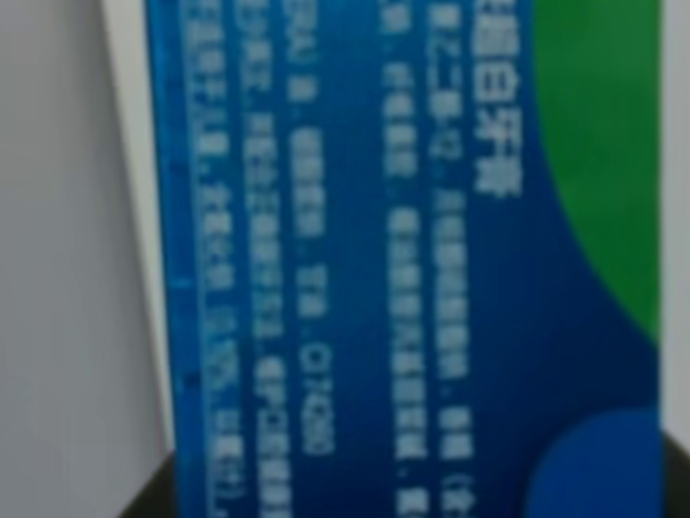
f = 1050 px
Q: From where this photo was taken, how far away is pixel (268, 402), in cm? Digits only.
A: 8
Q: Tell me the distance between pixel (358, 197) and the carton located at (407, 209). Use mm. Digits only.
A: 4
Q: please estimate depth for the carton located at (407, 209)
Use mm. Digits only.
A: 80
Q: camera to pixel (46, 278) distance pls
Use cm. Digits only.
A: 32
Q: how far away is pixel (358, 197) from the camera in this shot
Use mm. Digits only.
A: 80
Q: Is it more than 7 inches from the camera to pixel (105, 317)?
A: yes
